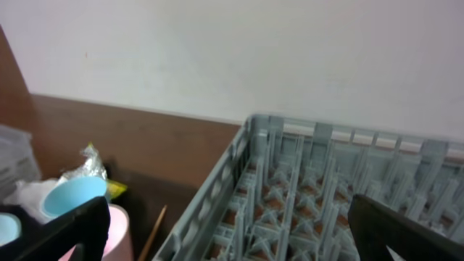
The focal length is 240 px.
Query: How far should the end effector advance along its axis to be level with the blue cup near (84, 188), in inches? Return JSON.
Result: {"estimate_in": 7.9}
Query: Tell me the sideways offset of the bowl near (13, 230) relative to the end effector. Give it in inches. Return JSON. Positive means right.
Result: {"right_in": -11.2}
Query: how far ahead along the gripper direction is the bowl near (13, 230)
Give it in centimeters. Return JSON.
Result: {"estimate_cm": 15.0}
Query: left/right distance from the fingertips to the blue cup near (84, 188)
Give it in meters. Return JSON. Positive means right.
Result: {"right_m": -0.214}
